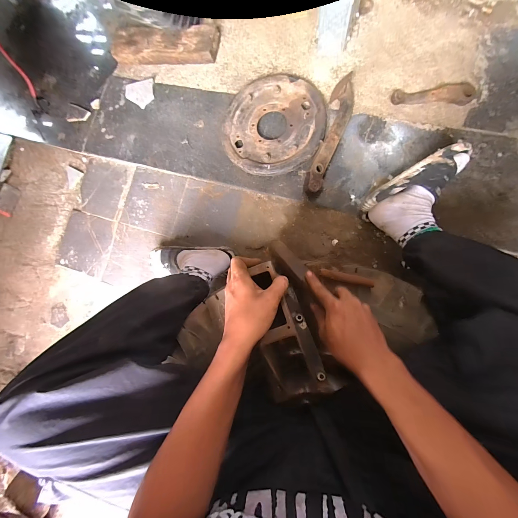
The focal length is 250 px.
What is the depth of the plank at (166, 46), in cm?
78.4
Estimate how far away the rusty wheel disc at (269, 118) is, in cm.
72.2
